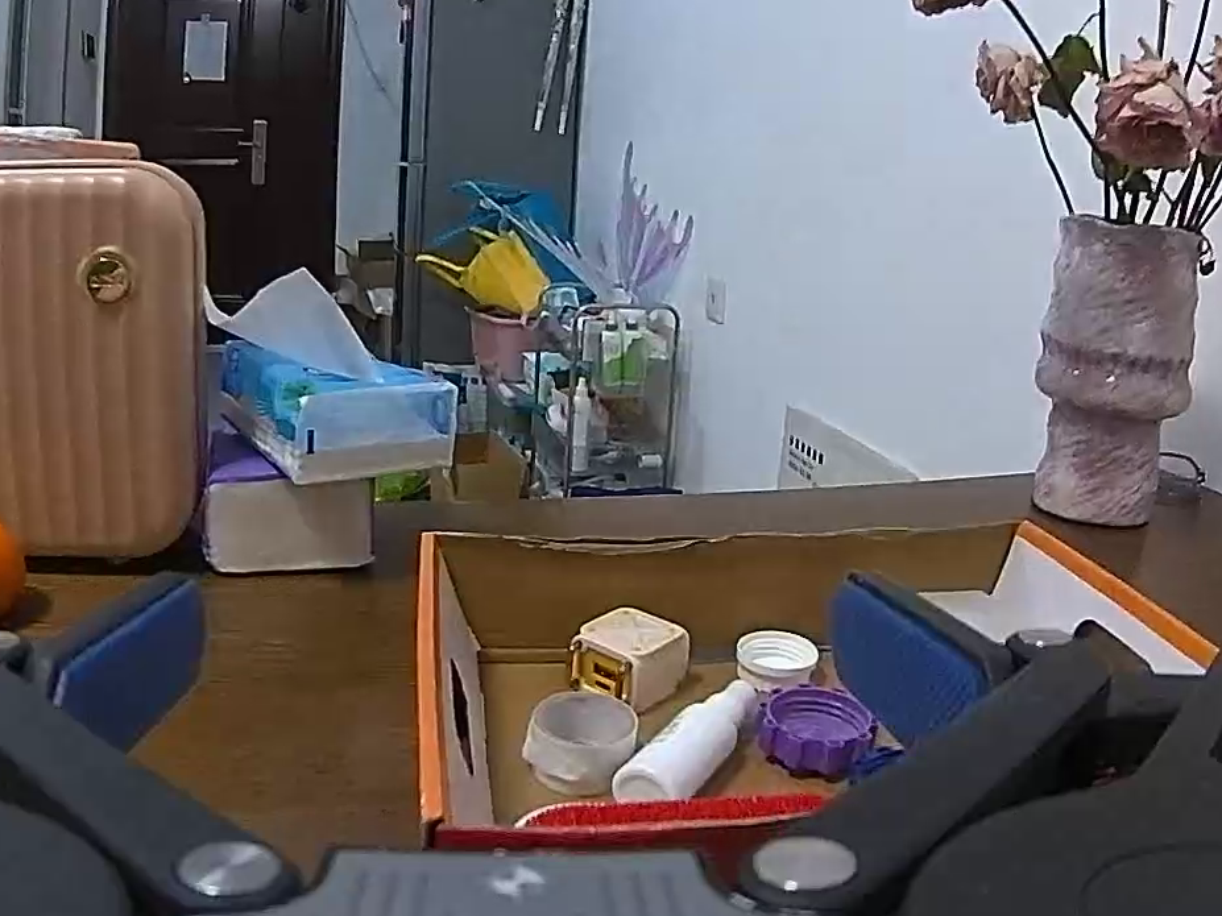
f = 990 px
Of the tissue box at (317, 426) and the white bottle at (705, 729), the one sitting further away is the tissue box.
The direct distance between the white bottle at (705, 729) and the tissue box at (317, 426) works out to 0.266 meters.
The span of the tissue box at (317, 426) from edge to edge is 0.059 meters.
